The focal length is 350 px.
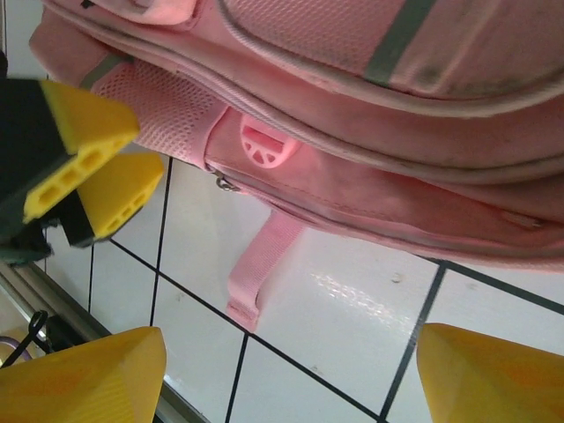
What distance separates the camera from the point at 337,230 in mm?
159

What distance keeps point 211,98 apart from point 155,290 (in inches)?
7.28

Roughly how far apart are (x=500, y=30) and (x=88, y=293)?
40.1 centimetres

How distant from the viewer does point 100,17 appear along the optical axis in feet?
0.635

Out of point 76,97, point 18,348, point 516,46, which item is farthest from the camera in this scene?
point 18,348

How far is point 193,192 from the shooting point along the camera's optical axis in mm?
254

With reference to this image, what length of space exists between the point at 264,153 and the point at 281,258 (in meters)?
0.073

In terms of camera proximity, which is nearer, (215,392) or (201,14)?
(201,14)

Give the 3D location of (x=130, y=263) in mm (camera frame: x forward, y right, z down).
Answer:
(312, -136, 44)

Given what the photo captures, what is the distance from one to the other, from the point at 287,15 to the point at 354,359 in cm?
17.6

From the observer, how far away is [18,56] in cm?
37.7

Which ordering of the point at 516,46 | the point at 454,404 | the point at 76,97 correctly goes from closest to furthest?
the point at 454,404 < the point at 516,46 < the point at 76,97

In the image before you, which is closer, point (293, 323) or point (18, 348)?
point (293, 323)

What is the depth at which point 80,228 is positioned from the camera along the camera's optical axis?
0.213 m

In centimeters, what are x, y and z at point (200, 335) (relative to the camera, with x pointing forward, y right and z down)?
(27.3, -6.4, 9.4)

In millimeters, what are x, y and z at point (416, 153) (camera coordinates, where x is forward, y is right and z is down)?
(120, 47, -21)

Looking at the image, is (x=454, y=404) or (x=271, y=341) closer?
(x=454, y=404)

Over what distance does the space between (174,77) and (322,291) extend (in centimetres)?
14.6

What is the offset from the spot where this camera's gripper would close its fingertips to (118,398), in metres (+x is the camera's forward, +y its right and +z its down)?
(-0.023, -0.035, 0.003)

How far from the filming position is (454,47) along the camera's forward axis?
0.102 meters

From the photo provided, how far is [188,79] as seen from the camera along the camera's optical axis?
17.9 cm

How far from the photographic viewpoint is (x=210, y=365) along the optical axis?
0.891 feet

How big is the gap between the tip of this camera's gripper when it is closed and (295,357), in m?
0.142

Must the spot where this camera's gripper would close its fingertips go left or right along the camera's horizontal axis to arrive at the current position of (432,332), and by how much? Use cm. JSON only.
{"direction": "right", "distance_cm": 3.5}

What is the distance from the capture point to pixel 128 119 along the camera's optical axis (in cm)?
16.6

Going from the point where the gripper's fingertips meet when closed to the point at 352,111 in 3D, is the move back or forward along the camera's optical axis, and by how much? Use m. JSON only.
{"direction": "forward", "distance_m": 0.035}

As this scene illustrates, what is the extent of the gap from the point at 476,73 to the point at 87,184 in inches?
8.28
